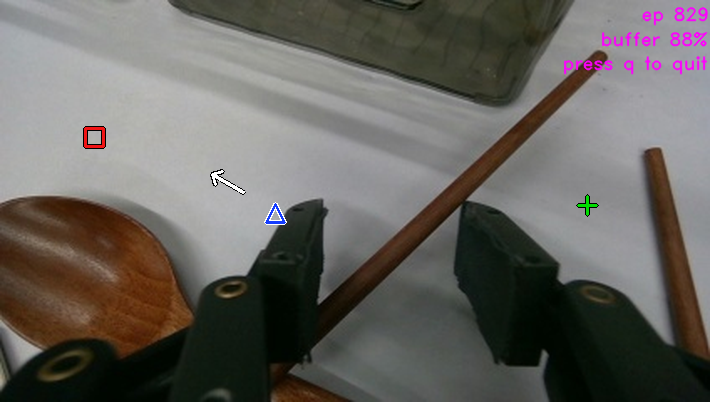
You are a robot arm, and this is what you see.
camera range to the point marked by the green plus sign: 4.4 inches
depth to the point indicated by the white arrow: 5.0 inches
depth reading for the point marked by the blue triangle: 4.7 inches
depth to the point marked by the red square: 5.4 inches
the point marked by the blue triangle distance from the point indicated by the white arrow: 1.1 inches
